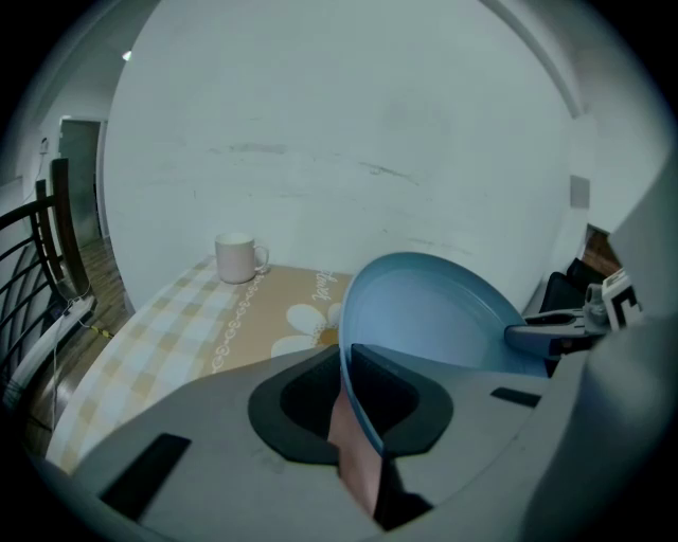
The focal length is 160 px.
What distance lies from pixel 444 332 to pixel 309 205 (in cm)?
35.9

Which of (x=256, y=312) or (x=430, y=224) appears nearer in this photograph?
(x=256, y=312)

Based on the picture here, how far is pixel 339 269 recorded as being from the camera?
0.44 metres

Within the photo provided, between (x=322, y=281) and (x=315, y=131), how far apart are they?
35.1 centimetres

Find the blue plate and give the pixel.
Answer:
(436, 319)

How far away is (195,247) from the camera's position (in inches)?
14.15

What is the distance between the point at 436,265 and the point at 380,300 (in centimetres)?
10.4

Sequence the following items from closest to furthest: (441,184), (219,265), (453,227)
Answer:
(219,265), (441,184), (453,227)

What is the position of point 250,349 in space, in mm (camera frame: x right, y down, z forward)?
(-129, 113, 191)

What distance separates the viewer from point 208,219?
1.103 ft

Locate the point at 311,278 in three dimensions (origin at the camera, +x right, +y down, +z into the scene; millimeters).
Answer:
(-76, 24, 389)

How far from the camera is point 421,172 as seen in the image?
34.8 cm

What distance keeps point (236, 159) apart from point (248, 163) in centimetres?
3.3

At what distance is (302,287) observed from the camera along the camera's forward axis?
350 mm

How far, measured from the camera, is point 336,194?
0.36 metres

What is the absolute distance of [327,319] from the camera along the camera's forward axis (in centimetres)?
28.1

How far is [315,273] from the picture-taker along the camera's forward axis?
41.5cm

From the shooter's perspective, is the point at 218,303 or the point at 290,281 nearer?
the point at 218,303

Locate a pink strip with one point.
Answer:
[356, 466]
